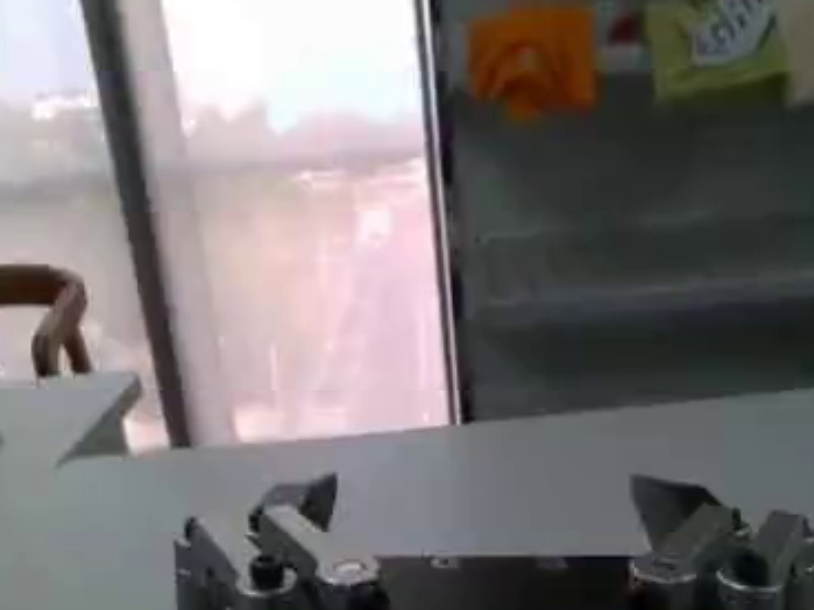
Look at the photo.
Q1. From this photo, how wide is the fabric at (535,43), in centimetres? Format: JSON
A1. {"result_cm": 18.1}

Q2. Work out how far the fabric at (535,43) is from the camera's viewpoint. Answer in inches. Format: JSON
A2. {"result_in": 40.5}

